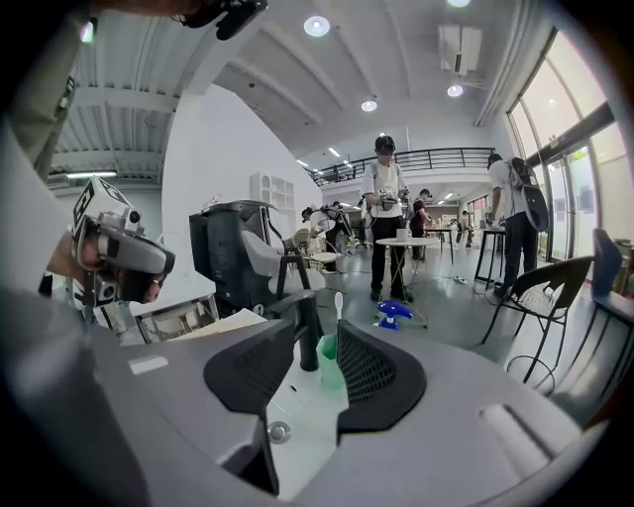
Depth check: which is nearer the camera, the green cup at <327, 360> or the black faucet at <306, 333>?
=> the green cup
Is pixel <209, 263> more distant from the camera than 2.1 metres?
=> no
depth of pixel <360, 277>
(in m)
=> around 2.226 metres
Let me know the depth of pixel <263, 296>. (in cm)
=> around 131.9 centimetres
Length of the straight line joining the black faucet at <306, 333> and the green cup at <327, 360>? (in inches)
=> around 2.6 inches
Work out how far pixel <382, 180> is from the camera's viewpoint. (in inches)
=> around 52.8 inches
